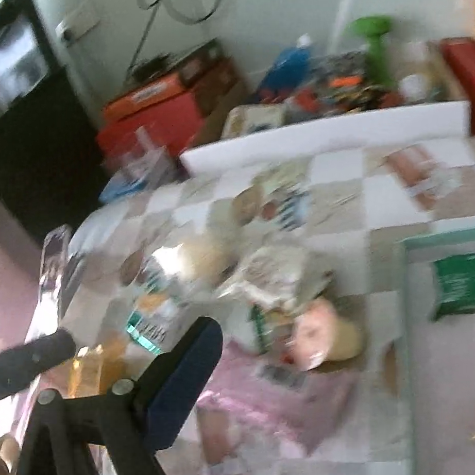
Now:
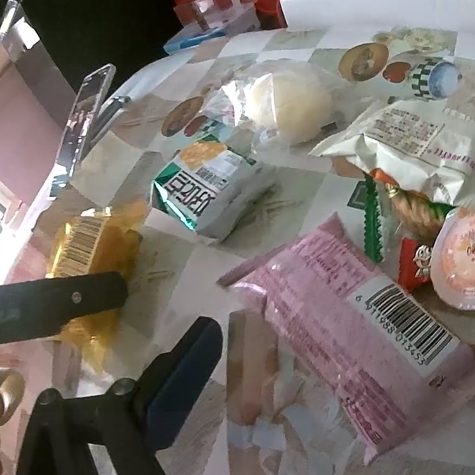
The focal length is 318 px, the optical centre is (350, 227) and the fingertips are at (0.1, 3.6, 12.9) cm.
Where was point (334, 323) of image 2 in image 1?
[249, 393]
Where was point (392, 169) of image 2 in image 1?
[258, 298]
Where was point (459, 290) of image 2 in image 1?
[307, 358]
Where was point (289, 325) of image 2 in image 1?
[228, 403]
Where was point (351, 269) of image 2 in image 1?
[246, 363]
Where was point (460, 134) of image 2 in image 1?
[294, 265]
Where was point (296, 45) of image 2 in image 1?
[199, 197]
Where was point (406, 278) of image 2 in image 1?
[285, 356]
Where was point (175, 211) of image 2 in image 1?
[146, 343]
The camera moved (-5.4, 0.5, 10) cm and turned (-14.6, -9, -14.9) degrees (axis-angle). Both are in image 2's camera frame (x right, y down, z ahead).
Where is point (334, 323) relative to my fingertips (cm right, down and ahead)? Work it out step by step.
Match in image 1: (249, 393)
Lens distortion: too large to triangulate
Depth ≈ 10.8 cm
Right of the camera ≈ -0.6 cm
Down from the camera ≈ 3.4 cm
From the fingertips = (right, down, depth) - fingertips = (-0.6, 3.4, 10.8) - (0.1, 3.6, 12.9) = (-0.7, -0.2, -2.1) cm
Between the fingers? yes
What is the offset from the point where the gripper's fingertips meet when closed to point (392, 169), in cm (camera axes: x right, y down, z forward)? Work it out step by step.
Match in image 1: (258, 298)
Lens distortion: too large to triangulate
Depth ≈ 13.6 cm
Right of the camera = (x - centre x) × depth / focal length = (392 - 350) × 13.6 / 318 = 1.8 cm
Down from the camera = (y - centre y) × depth / focal length = (169 - 227) × 13.6 / 318 = -2.5 cm
From the fingertips = (right, down, depth) - fingertips = (1.8, -2.5, 13.6) - (0.1, 3.6, 12.9) = (1.7, -6.1, 0.7) cm
Between the fingers? no
